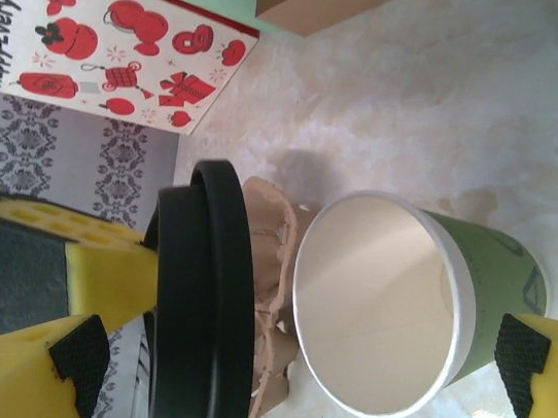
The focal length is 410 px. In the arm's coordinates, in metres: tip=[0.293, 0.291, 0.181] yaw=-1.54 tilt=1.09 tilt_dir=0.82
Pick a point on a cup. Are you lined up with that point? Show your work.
Cup: at (383, 312)
Going straight down, the gripper lands at: (467, 316)
Gap right in the picture ≈ -0.066 m
Gap up in the picture ≈ -0.004 m
Picture right, in the arm's axes = (cos(yaw), sin(yaw)) = (cos(-1.54), sin(-1.54)) = (0.031, -1.000)
Picture up, in the arm's axes = (-sin(yaw), cos(yaw)) = (1.000, 0.031)
Move = gap right * picture right + gap up * picture up = -0.066 * (0.031, -1.000) + (-0.004) * (1.000, 0.031) = (-0.006, 0.066) m
Goal = tip + move = (0.293, 0.291) + (-0.006, 0.066) = (0.287, 0.357) m
Distance to move = sqrt((-0.006)^2 + 0.066^2) = 0.066 m
Lined up (within 0.02 m)? 0.066 >= 0.02, so no
